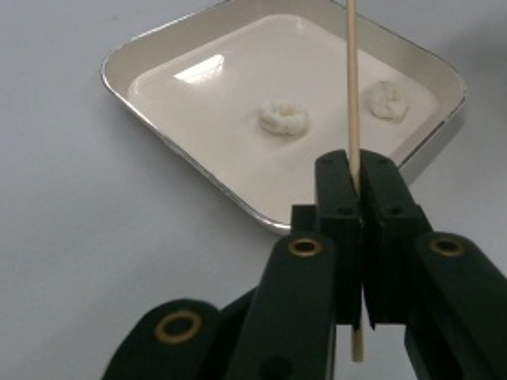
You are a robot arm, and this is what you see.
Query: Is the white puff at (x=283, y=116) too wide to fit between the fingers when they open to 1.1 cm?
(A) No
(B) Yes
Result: B
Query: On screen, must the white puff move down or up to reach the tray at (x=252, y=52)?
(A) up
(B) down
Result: A
